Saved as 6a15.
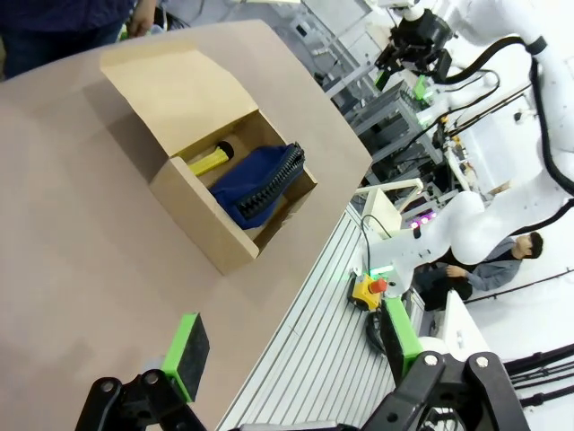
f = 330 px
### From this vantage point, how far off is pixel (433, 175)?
Approximately 252.7 cm.

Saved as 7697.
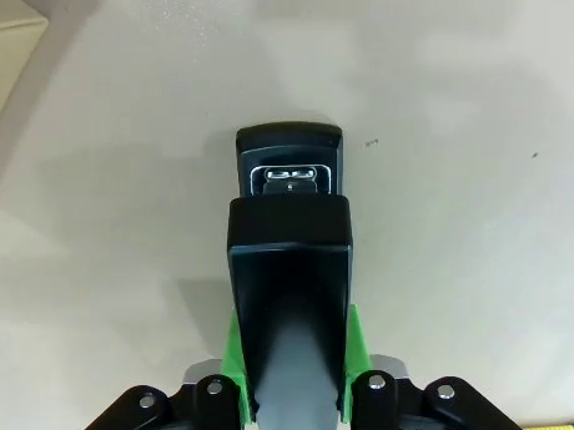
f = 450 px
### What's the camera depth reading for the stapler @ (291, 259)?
Approximately 10.3 cm.

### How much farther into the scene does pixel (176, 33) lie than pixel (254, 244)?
Approximately 2.1 cm.

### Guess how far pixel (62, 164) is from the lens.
Approximately 14.2 cm.

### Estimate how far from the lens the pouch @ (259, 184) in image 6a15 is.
Approximately 43.3 cm.

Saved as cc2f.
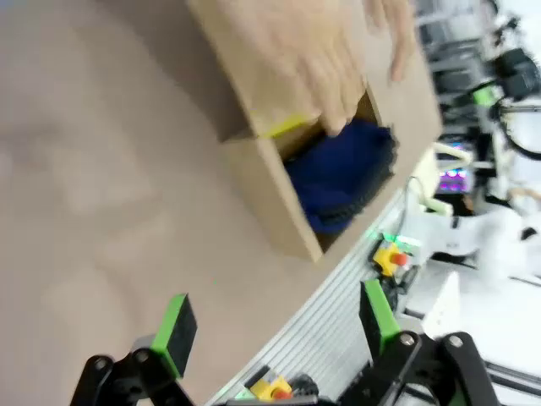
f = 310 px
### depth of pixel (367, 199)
Approximately 37.6 cm.

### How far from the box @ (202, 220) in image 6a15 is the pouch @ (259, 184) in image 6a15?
Approximately 9.3 cm.

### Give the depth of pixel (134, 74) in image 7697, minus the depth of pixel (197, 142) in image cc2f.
-23.3 cm.

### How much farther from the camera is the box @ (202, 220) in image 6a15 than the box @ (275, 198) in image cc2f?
8.0 cm.

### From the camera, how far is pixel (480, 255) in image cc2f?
Approximately 69.7 cm.

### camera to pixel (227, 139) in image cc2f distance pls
Approximately 37.9 cm.

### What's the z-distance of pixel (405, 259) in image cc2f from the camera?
Approximately 81.3 cm.

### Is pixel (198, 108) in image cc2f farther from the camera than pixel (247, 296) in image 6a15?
No.

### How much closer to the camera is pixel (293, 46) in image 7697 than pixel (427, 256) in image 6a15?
75.2 cm.

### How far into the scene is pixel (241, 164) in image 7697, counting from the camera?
Approximately 13.1 cm.

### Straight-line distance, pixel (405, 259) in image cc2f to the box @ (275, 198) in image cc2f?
Approximately 61.0 cm.

